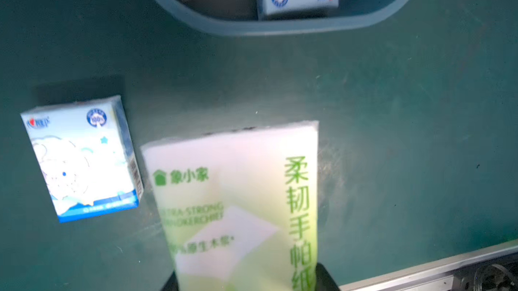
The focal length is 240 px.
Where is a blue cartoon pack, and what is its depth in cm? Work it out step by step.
Position in the image: (78, 134)
Edges: (70, 104), (99, 215)
Apparent size = √((99 − 70)² + (215 − 104)²) = 115 px
True size ≈ 7.4 cm
Distance from the camera = focal length × true size ÷ apparent size = 240 × 7.4 ÷ 115 = 15.4 cm
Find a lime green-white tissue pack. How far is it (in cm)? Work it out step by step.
Position in the image: (233, 182)
Edges: (163, 225), (316, 225)
Apparent size = 316 − 163 = 153 px
True size ≈ 4.9 cm
Distance from the camera = focal length × true size ÷ apparent size = 240 × 4.9 ÷ 153 = 7.7 cm
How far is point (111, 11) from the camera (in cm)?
16.5
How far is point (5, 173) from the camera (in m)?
0.176
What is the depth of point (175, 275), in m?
0.083
